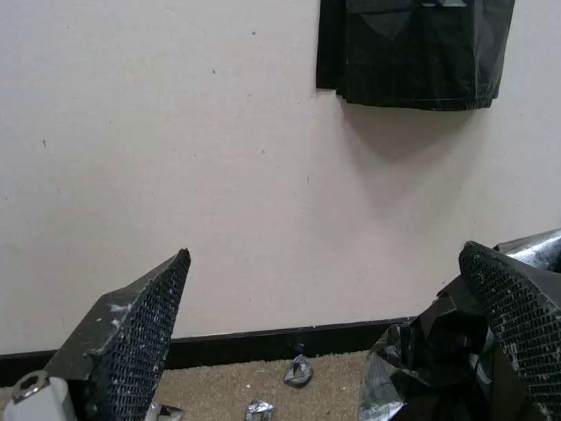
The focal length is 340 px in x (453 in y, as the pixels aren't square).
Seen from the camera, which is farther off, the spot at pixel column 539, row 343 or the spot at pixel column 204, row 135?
The spot at pixel column 204, row 135.

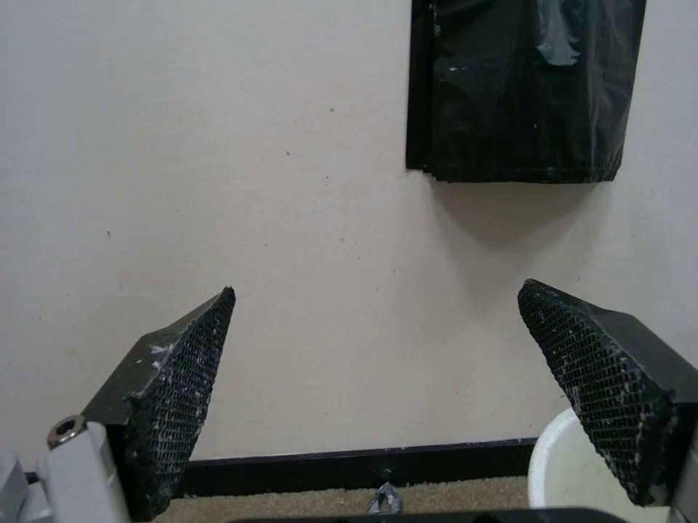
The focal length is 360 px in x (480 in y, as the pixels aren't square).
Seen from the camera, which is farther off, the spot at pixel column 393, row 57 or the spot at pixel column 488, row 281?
The spot at pixel column 488, row 281.

